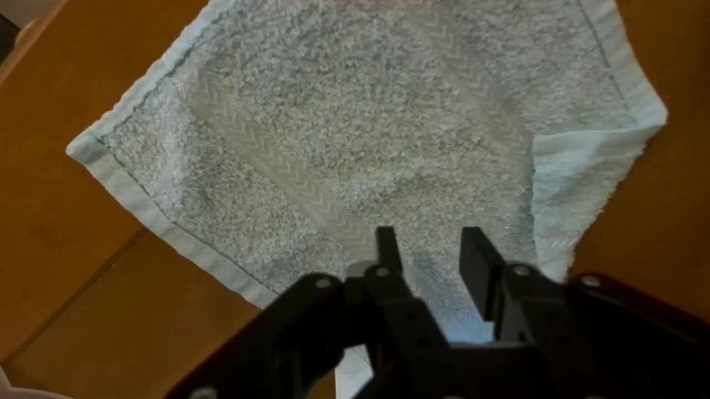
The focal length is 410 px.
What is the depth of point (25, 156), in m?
0.184
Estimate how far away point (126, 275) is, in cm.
21.5
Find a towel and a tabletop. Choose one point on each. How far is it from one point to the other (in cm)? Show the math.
Towel: pixel (333, 166), depth: about 19.9 cm
Tabletop: pixel (61, 266), depth: about 21.0 cm
Difference in the image plane: about 14.9 cm
Depth difference = 21.0 - 19.9 = 1.1 cm
Total distance = sqrt(difference in the image plane^2 + depth difference^2) = sqrt(14.9^2 + 1.1^2) = 14.9 cm
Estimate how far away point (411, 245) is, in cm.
22.5
